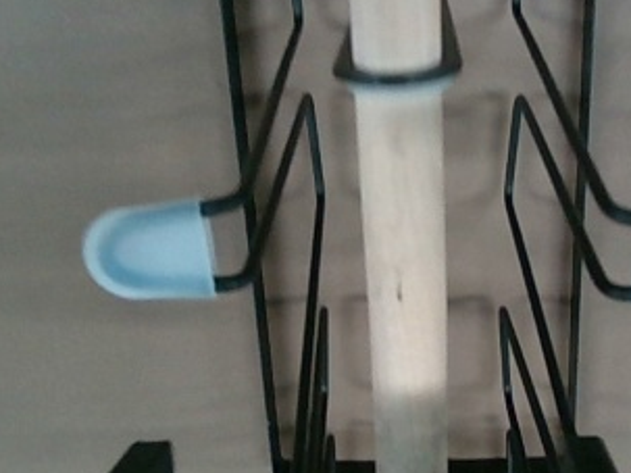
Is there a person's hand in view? No, there is no hand in view.
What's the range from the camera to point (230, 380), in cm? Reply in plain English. The depth at point (230, 380) is 36.2 cm.
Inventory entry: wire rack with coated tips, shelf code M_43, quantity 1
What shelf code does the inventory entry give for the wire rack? The shelf code given for the wire rack is M_43.
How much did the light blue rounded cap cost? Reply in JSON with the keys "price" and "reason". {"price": null, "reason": "The photo doesn't show what the cap cost, so I can't tell."}
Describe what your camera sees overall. A pale, straight rod runs up the middle of the view, passing through a dark band near the top. Bent black wires stand on either side of it, and a light blue rounded cap covers a wire loop on the left. Behind them is a plain greyish-brown surface.
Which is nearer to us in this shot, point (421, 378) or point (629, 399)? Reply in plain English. Between point (421, 378) and point (629, 399), the lens is nearest to point (421, 378).
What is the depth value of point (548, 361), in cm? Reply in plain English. Seen from the camera, point (548, 361) lies at a depth of 33.7 cm.
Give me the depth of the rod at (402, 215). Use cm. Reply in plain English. The rod at (402, 215) has a depth from the camera of 12.7 cm.
